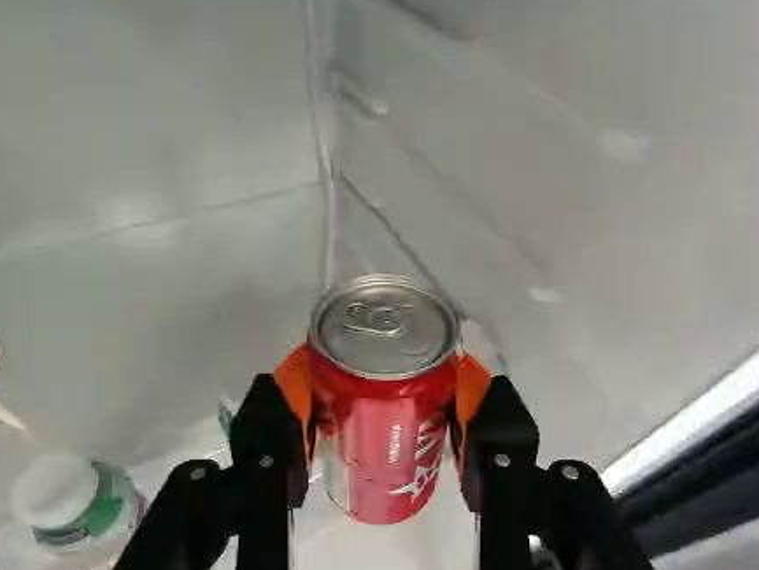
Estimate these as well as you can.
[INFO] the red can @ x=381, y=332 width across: 4.5 centimetres
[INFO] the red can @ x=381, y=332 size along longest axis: 10.6 centimetres
